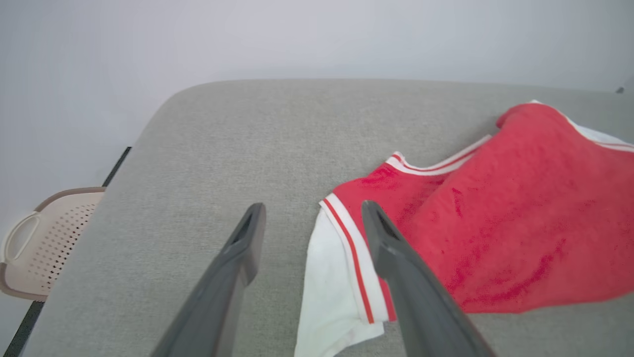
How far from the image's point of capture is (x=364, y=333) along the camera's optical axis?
186mm

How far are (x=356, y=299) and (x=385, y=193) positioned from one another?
0.107 meters

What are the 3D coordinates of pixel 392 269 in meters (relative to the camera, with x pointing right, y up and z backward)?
(0.024, -0.030, -0.075)

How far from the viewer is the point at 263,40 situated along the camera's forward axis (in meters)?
0.508

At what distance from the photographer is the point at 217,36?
50.5 cm

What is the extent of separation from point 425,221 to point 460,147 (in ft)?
0.447

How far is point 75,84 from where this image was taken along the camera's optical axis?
604 millimetres

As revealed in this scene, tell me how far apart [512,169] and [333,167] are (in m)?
0.175

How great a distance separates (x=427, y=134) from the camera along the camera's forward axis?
309 millimetres

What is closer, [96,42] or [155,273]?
[155,273]

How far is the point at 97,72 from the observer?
579 mm

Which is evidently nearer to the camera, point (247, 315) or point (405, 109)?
point (247, 315)

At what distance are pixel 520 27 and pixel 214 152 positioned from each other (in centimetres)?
62.8

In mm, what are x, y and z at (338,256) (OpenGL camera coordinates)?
(19, -73, -212)

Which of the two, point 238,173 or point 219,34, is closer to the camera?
point 238,173

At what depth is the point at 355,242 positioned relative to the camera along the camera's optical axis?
213mm

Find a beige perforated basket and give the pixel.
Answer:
[44,237]

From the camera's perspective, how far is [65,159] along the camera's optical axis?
60.0 centimetres
